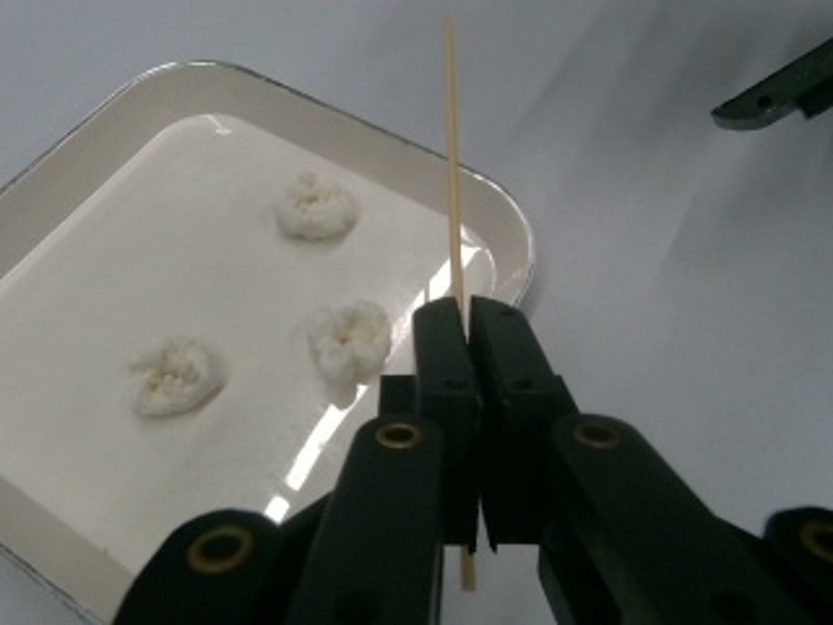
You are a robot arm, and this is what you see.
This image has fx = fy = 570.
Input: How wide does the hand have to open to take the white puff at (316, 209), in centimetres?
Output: Around 2.1 cm across.
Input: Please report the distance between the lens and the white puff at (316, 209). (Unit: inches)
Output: Its depth is about 6.9 in.
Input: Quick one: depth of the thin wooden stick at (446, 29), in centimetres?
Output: 22.9 cm from the camera.
